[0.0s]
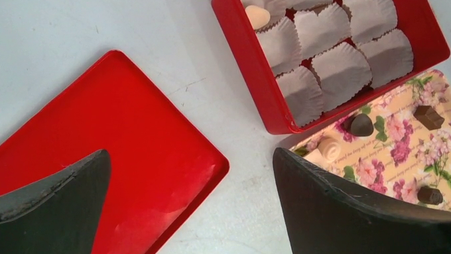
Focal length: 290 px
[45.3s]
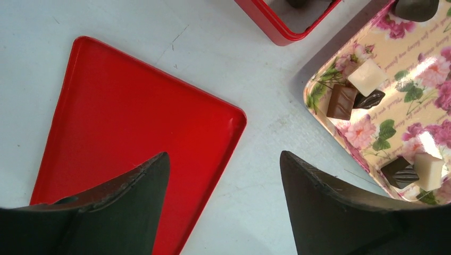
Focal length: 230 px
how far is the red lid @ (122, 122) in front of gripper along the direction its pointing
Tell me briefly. About 9.3 cm along the axis.
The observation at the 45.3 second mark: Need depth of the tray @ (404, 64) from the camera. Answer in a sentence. The camera is 22.9 cm from the tray @ (404, 64).
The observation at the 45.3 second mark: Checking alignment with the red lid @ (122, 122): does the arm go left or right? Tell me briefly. Looks like left.
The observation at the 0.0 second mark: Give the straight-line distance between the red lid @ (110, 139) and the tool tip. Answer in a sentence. The fingertips are 20.2 cm from the red lid @ (110, 139).
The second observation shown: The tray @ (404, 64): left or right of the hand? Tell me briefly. Easy: right.
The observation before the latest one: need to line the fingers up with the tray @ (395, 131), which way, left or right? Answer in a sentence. The answer is right.
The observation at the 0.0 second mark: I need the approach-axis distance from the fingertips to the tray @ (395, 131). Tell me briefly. Roughly 15.9 cm ahead of the tips.
